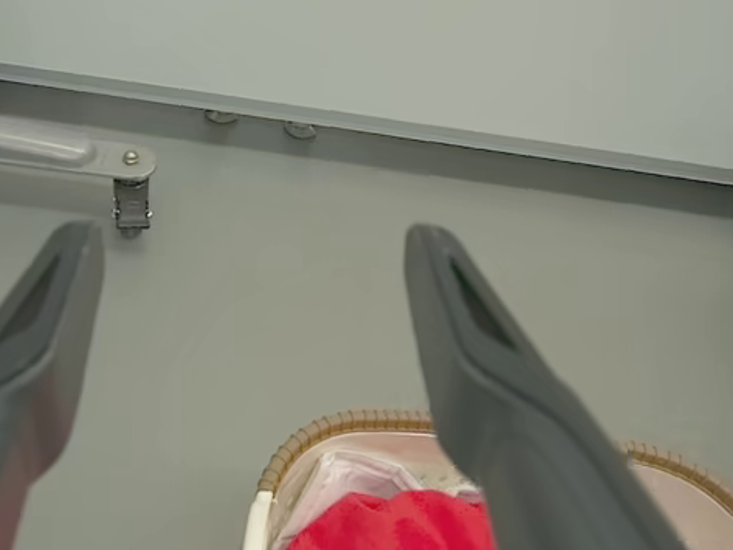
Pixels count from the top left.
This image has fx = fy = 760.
Taking depth into account, what's the distance between point (617, 33) and point (84, 152)?
About 507 millimeters.

Say which is nearer to the lens: point (617, 33) or point (631, 203).
Point (617, 33).

what is distance of point (143, 288) to the camera
About 667 millimeters.

